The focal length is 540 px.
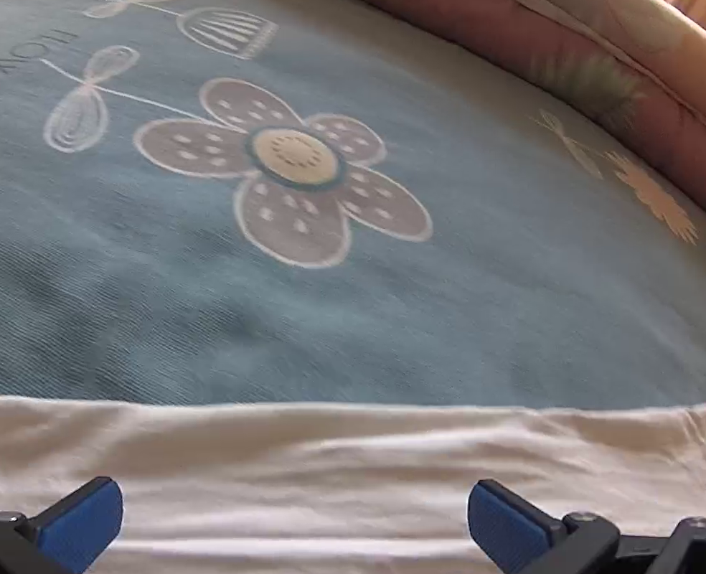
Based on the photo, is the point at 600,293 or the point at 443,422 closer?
the point at 443,422

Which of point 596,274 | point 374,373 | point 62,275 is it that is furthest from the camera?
point 596,274

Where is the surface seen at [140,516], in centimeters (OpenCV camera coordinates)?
(-6.6, 7.1, 14.7)

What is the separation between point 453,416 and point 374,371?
39 millimetres

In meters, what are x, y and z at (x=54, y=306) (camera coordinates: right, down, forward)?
(-0.116, 0.005, 0.186)

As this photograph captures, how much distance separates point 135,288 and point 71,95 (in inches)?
6.53

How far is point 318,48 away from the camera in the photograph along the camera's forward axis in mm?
453

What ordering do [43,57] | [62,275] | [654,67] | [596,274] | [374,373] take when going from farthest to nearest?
[654,67], [596,274], [43,57], [374,373], [62,275]

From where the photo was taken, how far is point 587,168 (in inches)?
20.47

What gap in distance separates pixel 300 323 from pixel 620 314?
0.241 metres

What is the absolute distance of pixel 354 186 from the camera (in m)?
0.318

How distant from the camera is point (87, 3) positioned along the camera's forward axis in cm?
38.5

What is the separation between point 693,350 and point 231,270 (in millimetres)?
360

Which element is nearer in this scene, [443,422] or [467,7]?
[443,422]

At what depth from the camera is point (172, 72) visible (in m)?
0.339

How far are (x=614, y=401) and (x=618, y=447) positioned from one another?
32 mm

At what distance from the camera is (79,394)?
0.167 meters

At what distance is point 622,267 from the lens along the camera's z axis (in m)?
0.395

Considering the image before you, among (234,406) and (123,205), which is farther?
(123,205)

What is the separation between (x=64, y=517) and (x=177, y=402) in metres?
0.086

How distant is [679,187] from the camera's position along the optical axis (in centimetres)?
68.5

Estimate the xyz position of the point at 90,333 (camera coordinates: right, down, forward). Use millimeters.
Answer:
(-99, 16, 185)

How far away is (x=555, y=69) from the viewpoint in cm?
64.8
